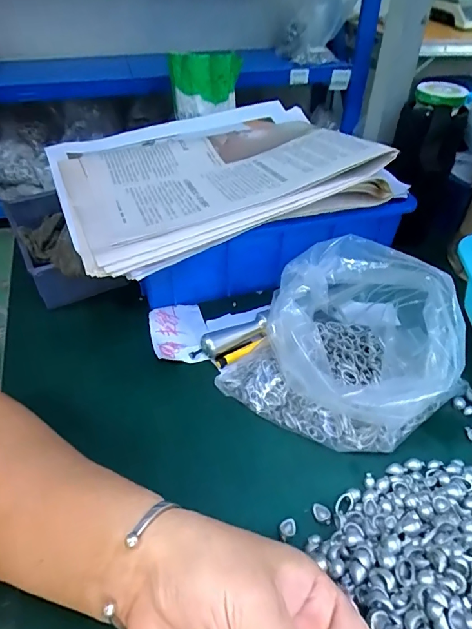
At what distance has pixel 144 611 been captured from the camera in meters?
0.19

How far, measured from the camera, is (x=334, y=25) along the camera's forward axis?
1472 millimetres

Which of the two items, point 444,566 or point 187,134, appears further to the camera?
point 187,134

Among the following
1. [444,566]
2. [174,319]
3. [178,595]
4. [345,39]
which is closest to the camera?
[178,595]

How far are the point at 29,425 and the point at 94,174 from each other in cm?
26.9

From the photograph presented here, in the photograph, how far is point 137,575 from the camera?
0.639ft

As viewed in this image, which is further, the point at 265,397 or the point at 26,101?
the point at 26,101

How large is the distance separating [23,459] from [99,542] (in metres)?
0.07

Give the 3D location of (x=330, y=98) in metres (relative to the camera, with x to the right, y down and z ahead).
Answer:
(0.378, -0.864, 1.729)

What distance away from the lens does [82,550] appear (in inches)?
8.09

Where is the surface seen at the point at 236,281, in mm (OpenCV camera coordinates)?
(1, -34, 439)

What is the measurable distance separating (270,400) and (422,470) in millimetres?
119

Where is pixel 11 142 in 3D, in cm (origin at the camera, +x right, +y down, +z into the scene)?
(-97.8, -74.8, 187.8)

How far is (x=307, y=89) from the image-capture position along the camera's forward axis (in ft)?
5.46

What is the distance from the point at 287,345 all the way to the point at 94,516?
0.18 metres

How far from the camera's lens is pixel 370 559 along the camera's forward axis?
9.55 inches

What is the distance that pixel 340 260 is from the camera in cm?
36.8

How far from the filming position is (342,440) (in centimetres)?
32.1

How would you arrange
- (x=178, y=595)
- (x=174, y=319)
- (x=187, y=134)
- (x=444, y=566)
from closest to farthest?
(x=178, y=595) → (x=444, y=566) → (x=174, y=319) → (x=187, y=134)

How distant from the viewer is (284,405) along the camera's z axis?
1.104 ft

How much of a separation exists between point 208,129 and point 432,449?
0.41 meters

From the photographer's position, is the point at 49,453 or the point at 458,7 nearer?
the point at 49,453

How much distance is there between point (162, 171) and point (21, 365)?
22.0 centimetres
